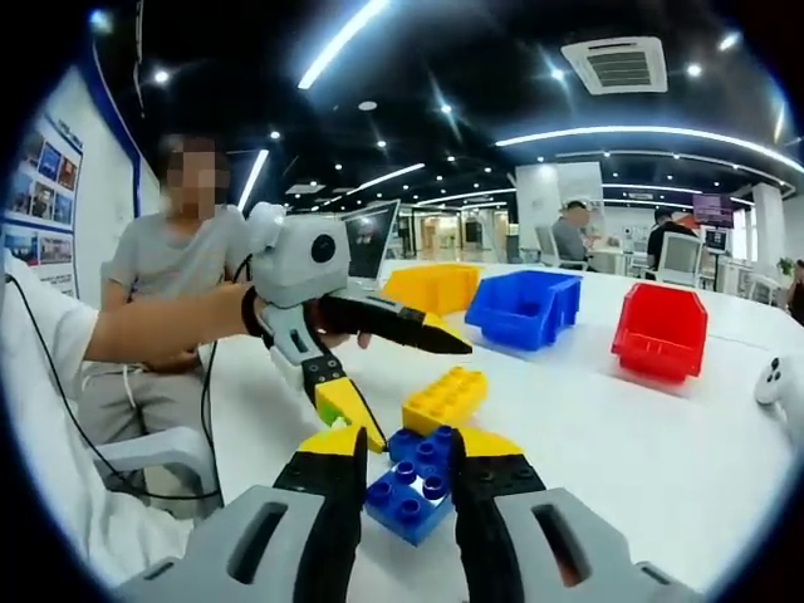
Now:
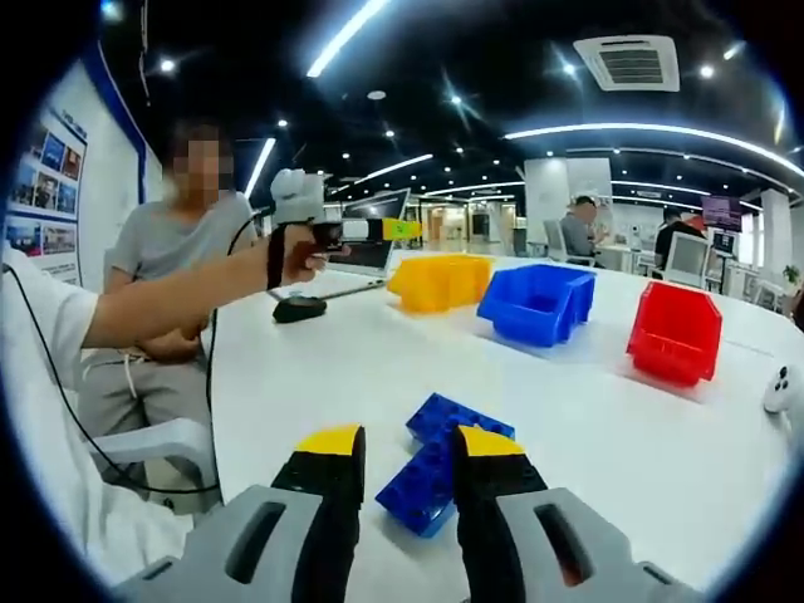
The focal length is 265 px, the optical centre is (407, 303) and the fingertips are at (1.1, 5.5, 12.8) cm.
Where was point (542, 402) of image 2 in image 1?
[528, 403]
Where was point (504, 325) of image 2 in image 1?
[491, 331]
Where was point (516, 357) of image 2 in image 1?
[504, 361]
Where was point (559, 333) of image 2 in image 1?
[545, 336]
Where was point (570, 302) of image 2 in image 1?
[555, 305]
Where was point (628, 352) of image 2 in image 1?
[613, 352]
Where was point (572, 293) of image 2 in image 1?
[555, 297]
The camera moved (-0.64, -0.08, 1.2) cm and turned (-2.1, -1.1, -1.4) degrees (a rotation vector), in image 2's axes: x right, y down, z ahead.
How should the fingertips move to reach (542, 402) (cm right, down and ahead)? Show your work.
Same point in image 1: (528, 403)
Lens distortion: too large to triangulate
Depth ≈ 19.3 cm
Right of the camera ≈ 11.4 cm
Down from the camera ≈ 8.4 cm
Offset = (right, down, depth) - fingertips = (11.4, 8.4, 19.3) - (1.1, 5.5, 12.8) = (10.3, 2.9, 6.5) cm
Is that point where the fingertips would close? no
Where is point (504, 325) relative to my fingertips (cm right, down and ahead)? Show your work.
Same point in image 1: (491, 331)
Lens distortion: small
With the camera's turn undone = (491, 331) rotated by (2.1, 1.1, 1.4) degrees = (496, 323)
Parallax in x = 496 - 504 = -8 px, too small to triangulate
Depth ≈ 32.0 cm
Right of the camera ≈ 12.2 cm
Down from the camera ≈ 2.9 cm
Offset = (right, down, depth) - fingertips = (12.2, 2.9, 32.0) - (1.1, 5.5, 12.8) = (11.1, -2.6, 19.2) cm
Is that point where the fingertips would close? no
